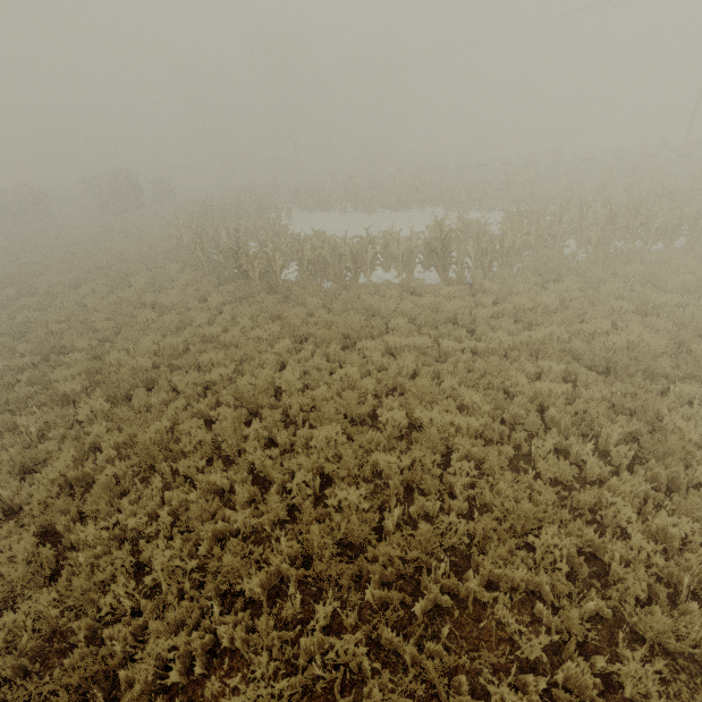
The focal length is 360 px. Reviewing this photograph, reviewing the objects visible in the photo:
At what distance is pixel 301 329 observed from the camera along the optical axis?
10.0 metres

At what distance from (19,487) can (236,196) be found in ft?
81.1

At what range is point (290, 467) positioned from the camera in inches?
240

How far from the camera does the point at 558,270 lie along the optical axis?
39.0 feet

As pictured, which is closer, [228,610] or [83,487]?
[228,610]

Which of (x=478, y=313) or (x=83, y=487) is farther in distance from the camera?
(x=478, y=313)

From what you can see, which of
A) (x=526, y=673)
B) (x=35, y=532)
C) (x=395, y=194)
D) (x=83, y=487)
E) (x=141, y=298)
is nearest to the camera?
(x=526, y=673)

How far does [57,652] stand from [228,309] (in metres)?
9.11

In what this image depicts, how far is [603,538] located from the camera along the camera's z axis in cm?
452

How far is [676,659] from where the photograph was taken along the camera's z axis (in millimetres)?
3731

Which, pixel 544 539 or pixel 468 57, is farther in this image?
pixel 468 57

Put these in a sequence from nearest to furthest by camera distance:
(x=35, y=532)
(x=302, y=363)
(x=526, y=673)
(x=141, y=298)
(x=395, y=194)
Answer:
1. (x=526, y=673)
2. (x=35, y=532)
3. (x=302, y=363)
4. (x=141, y=298)
5. (x=395, y=194)

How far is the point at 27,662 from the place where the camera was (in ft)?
13.5

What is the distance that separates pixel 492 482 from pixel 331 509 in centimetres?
245

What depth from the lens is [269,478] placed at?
6225mm

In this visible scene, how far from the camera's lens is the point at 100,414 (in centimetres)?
775

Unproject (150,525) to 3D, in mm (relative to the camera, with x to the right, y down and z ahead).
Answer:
(-3060, 2666, 5545)

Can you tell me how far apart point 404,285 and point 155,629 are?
423 inches
